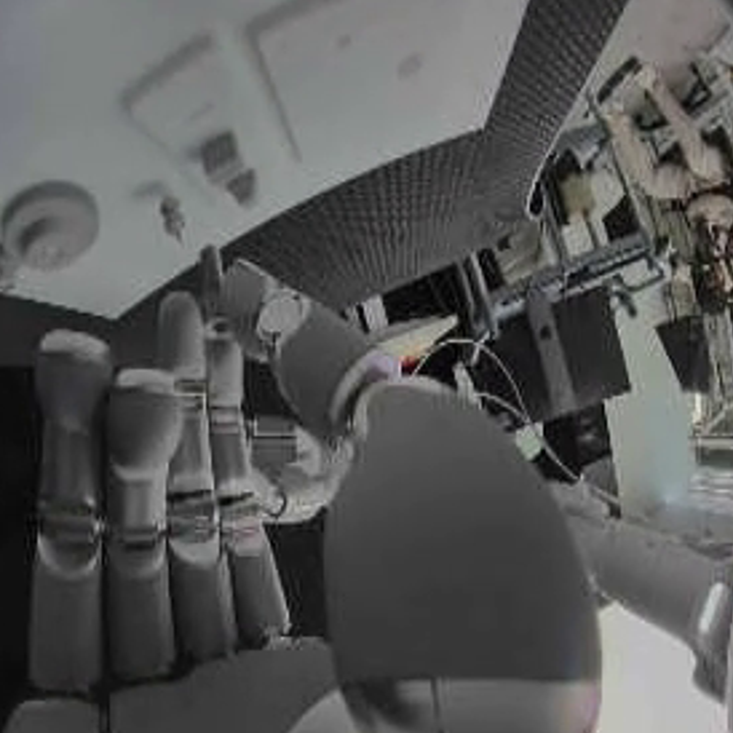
Input: So which is further, the point at column 338, row 60 or the point at column 397, row 119?
Output: point at column 397, row 119
Input: So which is further, the point at column 73, row 263 or the point at column 9, row 180?
Output: point at column 73, row 263
Input: So which is further, the point at column 151, row 308 or the point at column 437, row 94?
Output: point at column 151, row 308
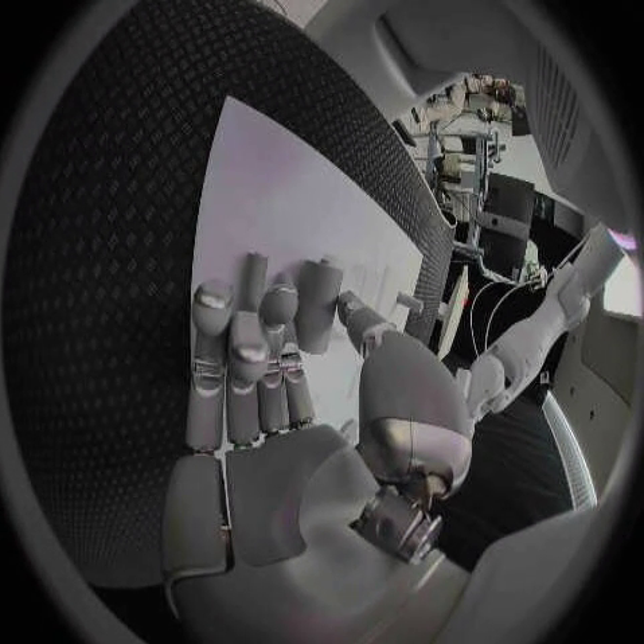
Input: So which is further, the point at column 330, row 219 or the point at column 166, row 324?
Output: point at column 330, row 219
Input: So which is further, the point at column 373, row 153 or the point at column 223, row 257?
Output: point at column 373, row 153
Input: So which is further, the point at column 319, row 316 or the point at column 393, row 248?
Output: point at column 393, row 248
